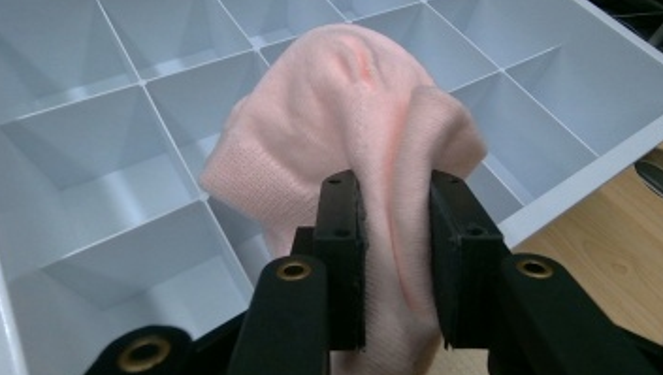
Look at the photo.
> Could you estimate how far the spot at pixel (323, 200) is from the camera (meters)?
0.085 meters.
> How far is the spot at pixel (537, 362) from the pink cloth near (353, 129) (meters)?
0.065 meters.
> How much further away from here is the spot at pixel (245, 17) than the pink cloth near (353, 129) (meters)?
0.183 meters.
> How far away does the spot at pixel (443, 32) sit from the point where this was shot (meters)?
0.253 meters.
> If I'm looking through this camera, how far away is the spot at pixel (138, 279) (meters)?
0.187 meters.
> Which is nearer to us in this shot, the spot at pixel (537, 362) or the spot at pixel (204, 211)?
The spot at pixel (537, 362).
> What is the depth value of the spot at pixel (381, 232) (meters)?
0.089 meters.
